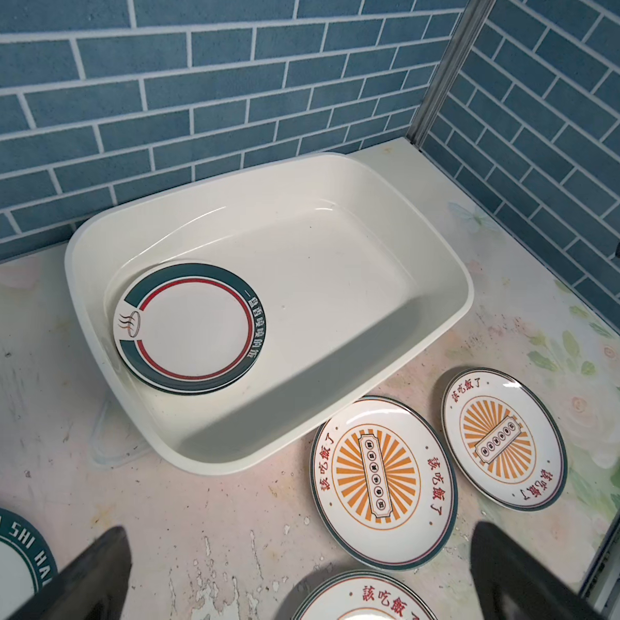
From the end effector fingertips to the ringed plate @ (382, 472) it is 14.1 inches.
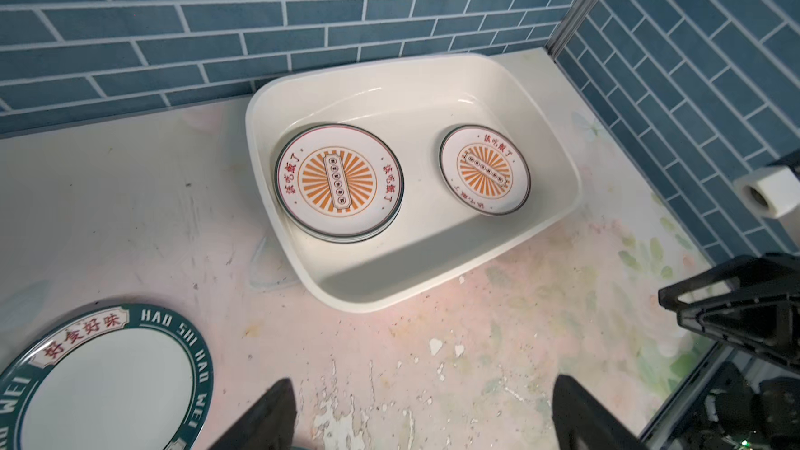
From the end effector fingertips to the teal-lettered plate @ (106, 391) it is 15.7 inches.
